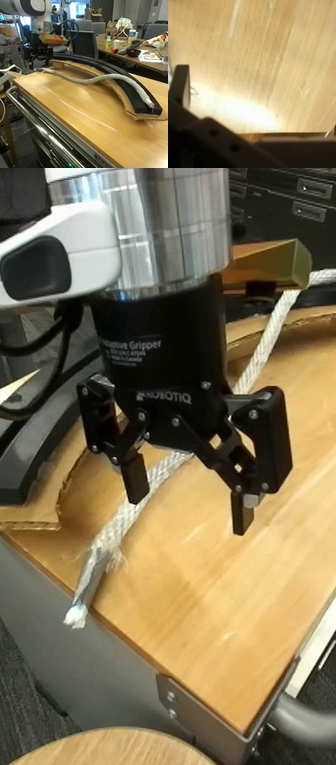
the depth at pixel (190,57)?
Answer:
19.2 cm
the depth at pixel (202,45)?
Answer:
19.0 cm
the depth at pixel (224,115)?
Answer:
23.1 cm
the depth at pixel (311,41)?
Answer:
21.6 cm
the depth at pixel (225,63)?
Answer:
20.4 cm
the depth at pixel (327,20)?
Answer:
21.0 cm
So how far away from us is pixel (335,154) in this picture?
Answer:
9.3 cm
